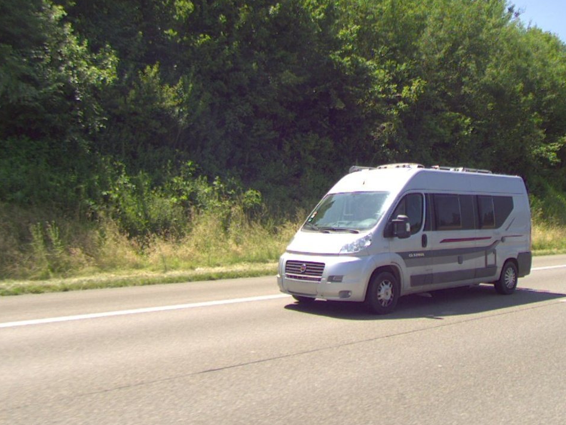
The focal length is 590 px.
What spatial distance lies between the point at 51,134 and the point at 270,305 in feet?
43.9

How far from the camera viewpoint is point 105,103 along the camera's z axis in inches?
852

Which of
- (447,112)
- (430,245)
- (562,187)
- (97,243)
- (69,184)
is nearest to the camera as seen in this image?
(430,245)

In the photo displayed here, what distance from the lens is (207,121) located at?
2420cm

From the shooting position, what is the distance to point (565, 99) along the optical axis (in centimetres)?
4405

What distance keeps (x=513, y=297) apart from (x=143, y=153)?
1448 cm

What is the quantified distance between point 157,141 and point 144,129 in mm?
987

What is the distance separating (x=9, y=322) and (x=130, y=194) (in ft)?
34.8

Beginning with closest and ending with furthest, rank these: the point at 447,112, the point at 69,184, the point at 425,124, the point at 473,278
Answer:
the point at 473,278 → the point at 69,184 → the point at 425,124 → the point at 447,112

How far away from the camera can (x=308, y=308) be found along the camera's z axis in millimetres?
9782

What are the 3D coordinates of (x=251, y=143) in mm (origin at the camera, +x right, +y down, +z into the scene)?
(-1337, -2856, 25505)

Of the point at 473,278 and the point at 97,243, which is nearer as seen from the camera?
the point at 473,278

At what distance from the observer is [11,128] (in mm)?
19786

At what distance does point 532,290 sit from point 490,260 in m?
1.63

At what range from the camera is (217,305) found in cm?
1018

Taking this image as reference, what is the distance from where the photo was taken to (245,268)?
15.8 m

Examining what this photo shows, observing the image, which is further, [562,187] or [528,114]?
[562,187]

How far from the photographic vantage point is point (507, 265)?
12.1 metres

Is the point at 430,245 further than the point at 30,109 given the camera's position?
No

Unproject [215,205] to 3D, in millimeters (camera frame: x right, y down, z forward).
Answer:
(-2424, -241, 21266)

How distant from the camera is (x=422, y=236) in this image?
33.5 feet

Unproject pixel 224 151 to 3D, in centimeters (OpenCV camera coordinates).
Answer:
(-242, -243, 2461)

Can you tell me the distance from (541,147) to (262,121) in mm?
26035
